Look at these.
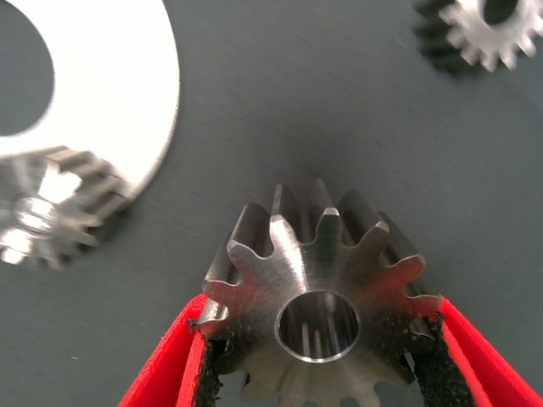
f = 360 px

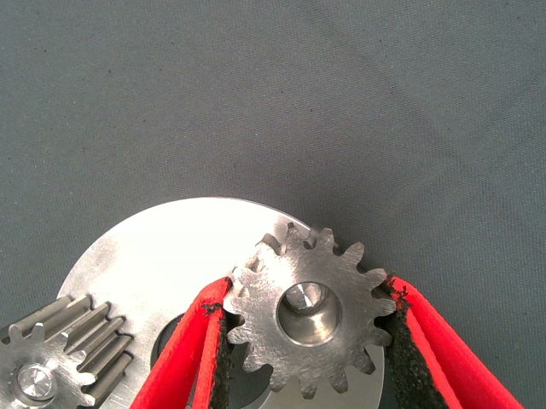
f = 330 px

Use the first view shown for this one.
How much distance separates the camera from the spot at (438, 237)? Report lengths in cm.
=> around 17.4 cm
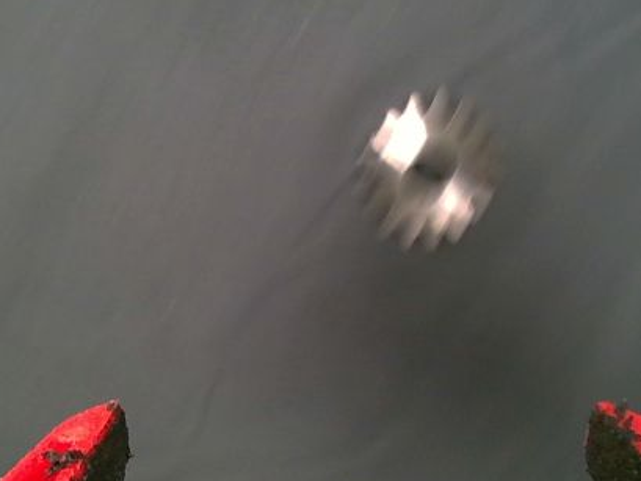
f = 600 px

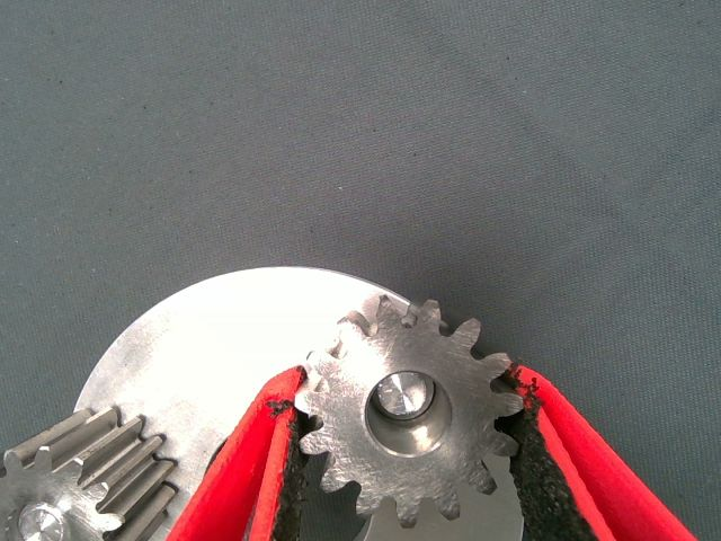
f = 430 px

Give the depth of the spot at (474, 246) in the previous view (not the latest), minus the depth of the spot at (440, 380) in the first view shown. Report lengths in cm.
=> 18.6 cm
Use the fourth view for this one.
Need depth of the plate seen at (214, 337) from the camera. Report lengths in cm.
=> around 12.8 cm
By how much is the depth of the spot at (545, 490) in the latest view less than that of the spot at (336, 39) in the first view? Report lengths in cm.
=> 7.7 cm
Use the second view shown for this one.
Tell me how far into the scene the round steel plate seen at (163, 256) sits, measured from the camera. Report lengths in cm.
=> around 13.3 cm
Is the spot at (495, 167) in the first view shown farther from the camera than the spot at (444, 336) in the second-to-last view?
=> no
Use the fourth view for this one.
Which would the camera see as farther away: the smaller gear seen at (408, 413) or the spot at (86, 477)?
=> the spot at (86, 477)
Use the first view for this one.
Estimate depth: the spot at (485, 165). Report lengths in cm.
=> around 16.4 cm
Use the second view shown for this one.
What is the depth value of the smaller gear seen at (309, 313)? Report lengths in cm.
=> around 8.3 cm
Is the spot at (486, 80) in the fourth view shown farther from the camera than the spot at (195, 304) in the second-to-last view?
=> no
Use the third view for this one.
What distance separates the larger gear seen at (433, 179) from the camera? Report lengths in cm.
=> around 25.0 cm
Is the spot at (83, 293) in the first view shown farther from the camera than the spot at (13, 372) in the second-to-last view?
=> no
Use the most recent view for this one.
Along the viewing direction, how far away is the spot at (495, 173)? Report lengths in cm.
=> around 12.8 cm
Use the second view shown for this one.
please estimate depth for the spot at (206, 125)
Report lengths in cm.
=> around 13.5 cm
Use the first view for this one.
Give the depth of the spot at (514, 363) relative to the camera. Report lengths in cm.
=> around 19.6 cm
